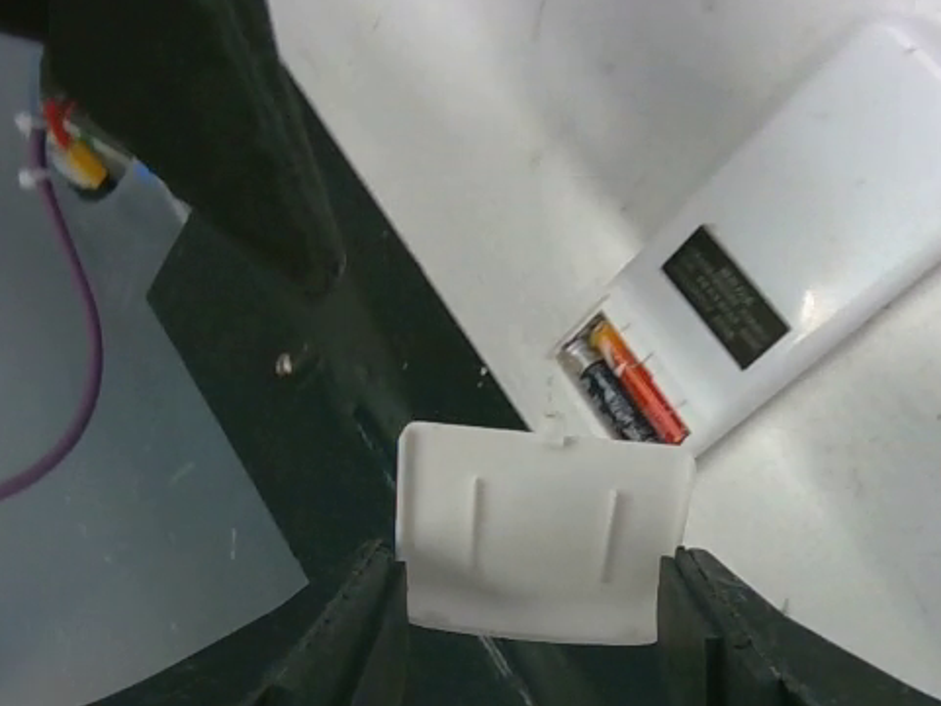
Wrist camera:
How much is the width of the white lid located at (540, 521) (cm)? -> ~4.7 cm
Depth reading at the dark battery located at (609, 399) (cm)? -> ~25.3 cm
